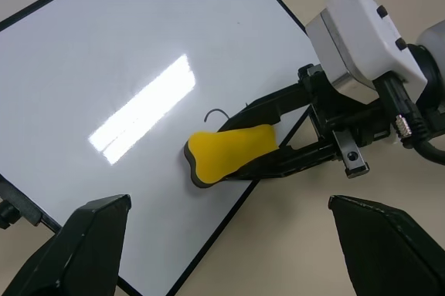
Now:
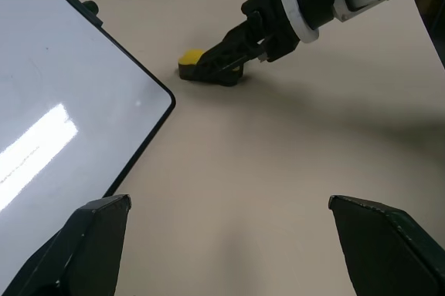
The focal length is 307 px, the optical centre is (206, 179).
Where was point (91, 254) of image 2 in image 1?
on the gripper
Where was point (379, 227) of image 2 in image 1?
on the gripper
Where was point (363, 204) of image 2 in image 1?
on the gripper
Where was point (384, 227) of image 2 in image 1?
on the gripper
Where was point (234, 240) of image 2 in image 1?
hidden
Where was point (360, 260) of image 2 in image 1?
on the gripper
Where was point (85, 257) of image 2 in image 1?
on the gripper
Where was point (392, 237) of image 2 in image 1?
on the gripper
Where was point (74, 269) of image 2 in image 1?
on the gripper
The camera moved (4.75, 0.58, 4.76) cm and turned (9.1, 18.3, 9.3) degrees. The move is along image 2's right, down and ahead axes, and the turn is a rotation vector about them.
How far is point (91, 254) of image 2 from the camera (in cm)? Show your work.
Same point in image 1: it moves with the camera, so can't triangulate
Depth by eye ~ 6.9 cm
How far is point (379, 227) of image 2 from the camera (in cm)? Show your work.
Same point in image 1: it moves with the camera, so can't triangulate
Depth by eye ~ 7.5 cm
